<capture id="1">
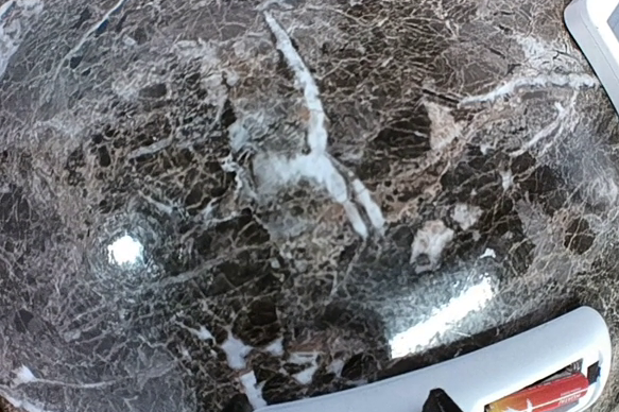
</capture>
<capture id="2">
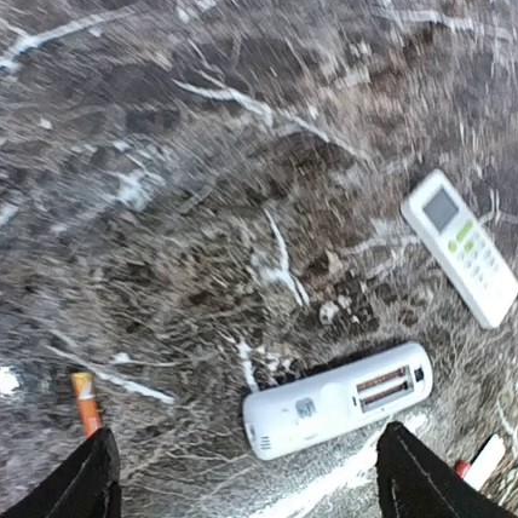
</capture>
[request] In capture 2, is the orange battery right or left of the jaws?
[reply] left
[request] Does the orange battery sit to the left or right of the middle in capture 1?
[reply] right
